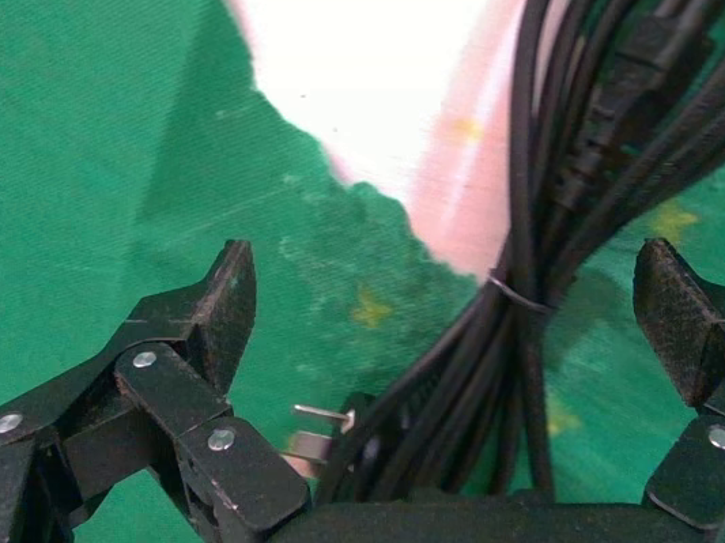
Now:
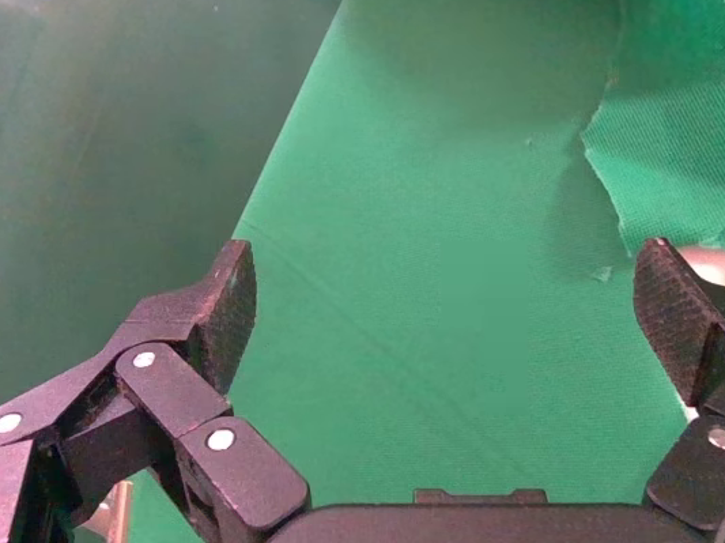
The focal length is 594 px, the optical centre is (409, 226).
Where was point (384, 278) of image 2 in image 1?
out of view
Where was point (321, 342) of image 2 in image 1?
out of view
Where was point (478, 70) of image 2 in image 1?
out of view
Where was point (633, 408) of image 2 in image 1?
[164, 10]
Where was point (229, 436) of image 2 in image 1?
on the gripper
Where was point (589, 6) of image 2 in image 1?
out of view
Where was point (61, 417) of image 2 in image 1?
on the gripper
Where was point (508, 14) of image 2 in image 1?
out of view
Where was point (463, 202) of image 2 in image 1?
out of view
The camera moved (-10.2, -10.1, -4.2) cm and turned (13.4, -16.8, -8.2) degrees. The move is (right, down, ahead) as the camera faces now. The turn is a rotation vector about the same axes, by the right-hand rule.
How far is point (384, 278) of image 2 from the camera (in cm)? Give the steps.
In image 1: out of view, so can't triangulate
Depth ≈ 30.8 cm
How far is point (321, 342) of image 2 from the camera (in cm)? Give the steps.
In image 1: out of view, so can't triangulate
Depth ≈ 32.8 cm
